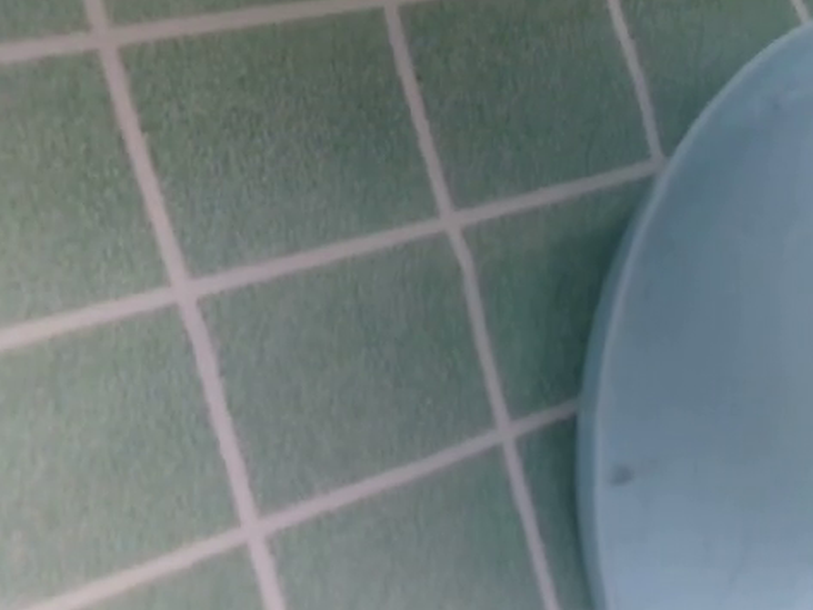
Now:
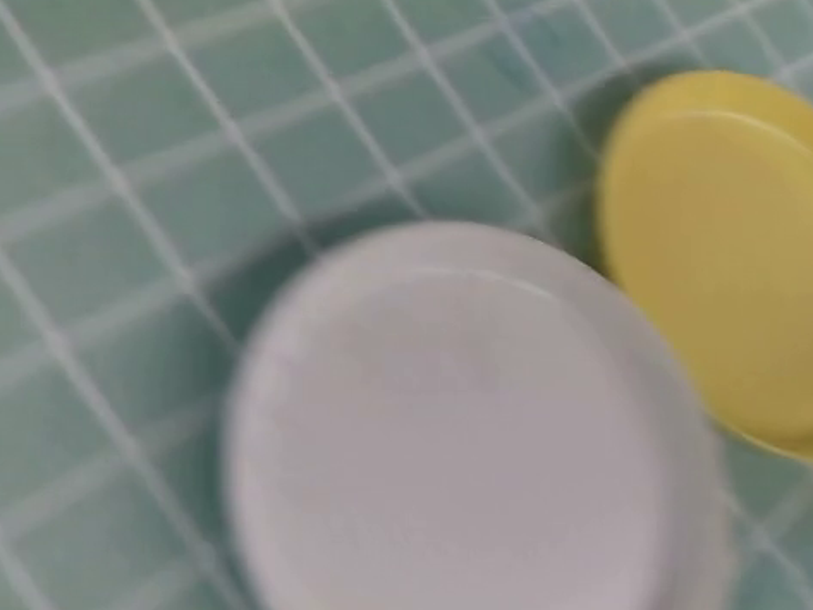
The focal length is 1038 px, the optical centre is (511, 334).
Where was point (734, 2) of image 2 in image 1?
out of view
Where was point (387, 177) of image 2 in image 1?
out of view
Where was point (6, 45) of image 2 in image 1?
out of view
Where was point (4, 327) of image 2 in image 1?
out of view
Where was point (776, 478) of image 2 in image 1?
out of view
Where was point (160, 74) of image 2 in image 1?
out of view
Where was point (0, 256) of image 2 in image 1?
out of view
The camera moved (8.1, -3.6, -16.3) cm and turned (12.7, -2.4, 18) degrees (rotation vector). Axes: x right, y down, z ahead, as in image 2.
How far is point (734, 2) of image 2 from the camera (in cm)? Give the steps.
Match in image 1: out of view, so can't triangulate
Estimated depth ≈ 49.8 cm
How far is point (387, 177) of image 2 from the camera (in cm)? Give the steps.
Match in image 1: out of view, so can't triangulate
Estimated depth ≈ 39.2 cm
